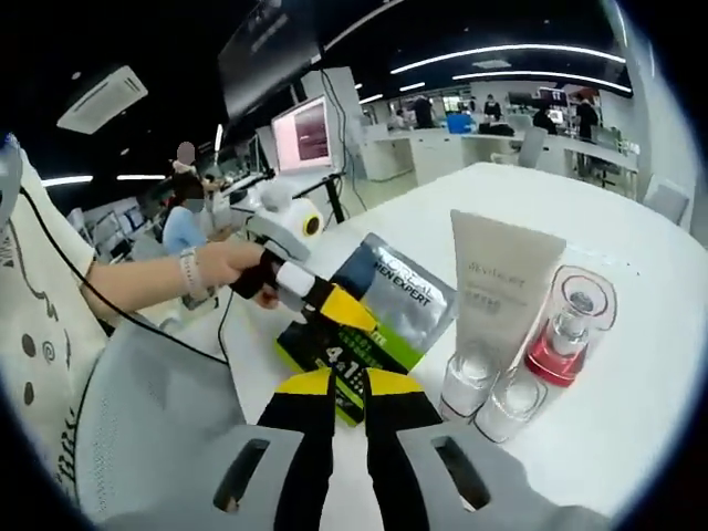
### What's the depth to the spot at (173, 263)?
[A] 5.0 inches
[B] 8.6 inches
[B]

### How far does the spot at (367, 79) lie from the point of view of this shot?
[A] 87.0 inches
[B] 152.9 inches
[B]

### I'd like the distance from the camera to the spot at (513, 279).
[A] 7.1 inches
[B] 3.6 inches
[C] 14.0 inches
[B]

